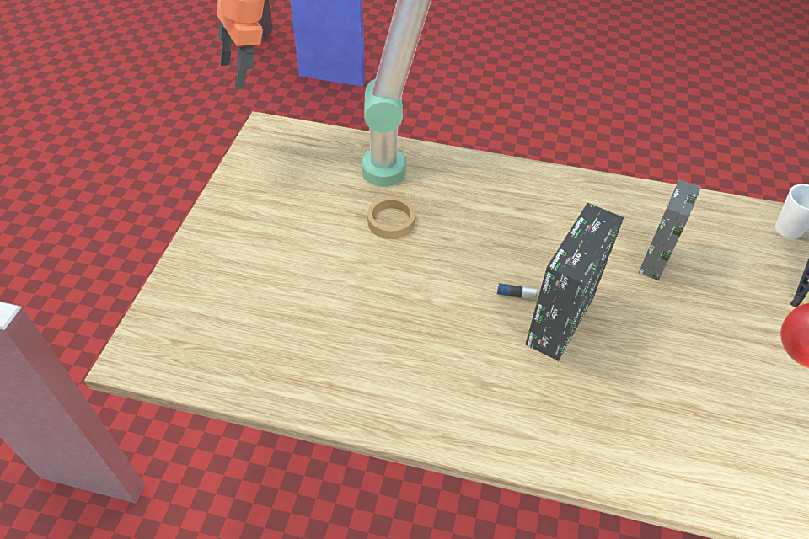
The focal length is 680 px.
Between the point at [269, 13] and the box at [669, 229], which is nearer the lens? -> Going with the box at [669, 229].
Between the cup at [794, 213] and the point at [66, 13], which is nearer the lens? -> Going with the cup at [794, 213].
Between the point at [49, 395] and the point at [665, 176], which is nearer the lens? -> Going with the point at [49, 395].
